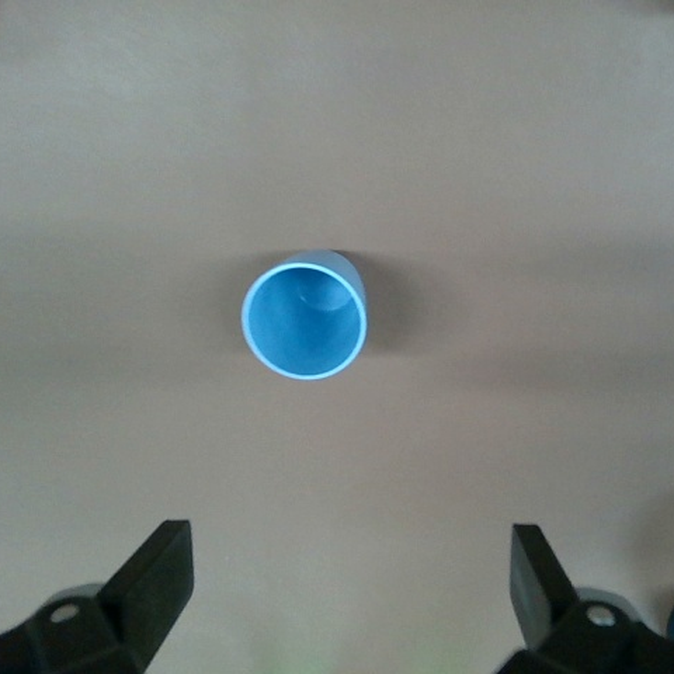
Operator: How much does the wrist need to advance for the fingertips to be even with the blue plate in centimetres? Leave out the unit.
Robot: No blue plate visible
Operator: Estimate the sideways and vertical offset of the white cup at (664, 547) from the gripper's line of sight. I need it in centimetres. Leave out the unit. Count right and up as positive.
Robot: Not in the image
Operator: In the gripper frame, how far must I translate up or down so I'm aligned with the blue cup at (304, 316) in centimetres? Leave out the unit. Positive means up.
Robot: 4.6
